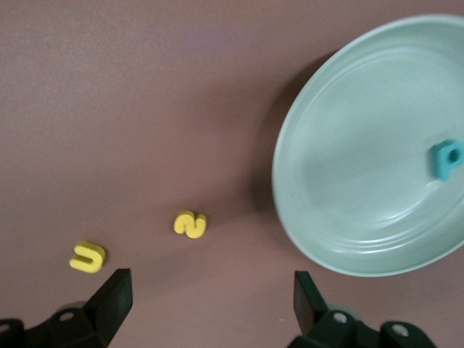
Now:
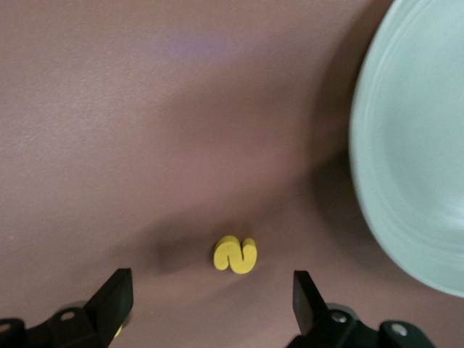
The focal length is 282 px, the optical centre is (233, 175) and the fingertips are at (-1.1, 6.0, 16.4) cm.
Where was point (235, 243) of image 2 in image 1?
[191, 216]
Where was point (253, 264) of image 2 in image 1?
[202, 232]
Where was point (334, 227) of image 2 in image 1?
[261, 214]
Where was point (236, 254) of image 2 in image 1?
[191, 224]
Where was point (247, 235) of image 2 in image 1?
[201, 211]
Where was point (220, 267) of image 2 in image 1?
[178, 231]
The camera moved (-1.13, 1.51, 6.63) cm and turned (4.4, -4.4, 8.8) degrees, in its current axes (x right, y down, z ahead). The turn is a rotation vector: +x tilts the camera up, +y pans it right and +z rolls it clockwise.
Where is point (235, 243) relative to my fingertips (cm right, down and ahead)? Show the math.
Same point in image 1: (191, 216)
Lens distortion: small
With the camera's turn undone = (191, 216) rotated by (-4.4, 4.4, -8.8) degrees = (221, 242)
Shift in x = 221 - 235 = -14 px
Pixels from centre = 221 - 233 = -12 px
Depth = (focal length * move right - pixels from centre * move ahead) / shift = (282 * (-1.13) - (-12) * 6.63) / (-14) = (-318.66 - (-79.56)) / (-14) = -239.1 / (-14) = 17.1 cm
Right of the camera = (x - centre x) * depth / focal length = (235 - 233) * 17.1 / 282 = 0.1 cm
Down from the camera = (y - centre y) * depth / focal length = (243 - 175) * 17.1 / 282 = 4.1 cm
From the fingertips = (right, down, depth) - fingertips = (0.1, 4.1, 17.1) - (-1.1, 6.0, 16.4) = (1.2, -1.9, 0.7) cm
Between the fingers? maybe
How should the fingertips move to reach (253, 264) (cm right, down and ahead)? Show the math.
Same point in image 1: (202, 232)
Lens distortion: small
With the camera's turn undone = (202, 232) rotated by (-4.4, 4.4, -8.8) degrees = (234, 257)
Shift in x = 234 - 253 = -19 px
Pixels from centre = 234 - 233 = 1 px
Depth = (focal length * move right - pixels from centre * move ahead) / shift = (282 * (-1.13) - 1 * 6.63) / (-19) = (-318.66 - 6.63) / (-19) = -325.29 / (-19) = 17.1 cm
Right of the camera = (x - centre x) * depth / focal length = (253 - 233) * 17.1 / 282 = 1.2 cm
Down from the camera = (y - centre y) * depth / focal length = (264 - 175) * 17.1 / 282 = 5.4 cm
From the fingertips = (right, down, depth) - fingertips = (1.2, 5.4, 17.1) - (-1.1, 6.0, 16.4) = (2.3, -0.6, 0.7) cm
Between the fingers? maybe
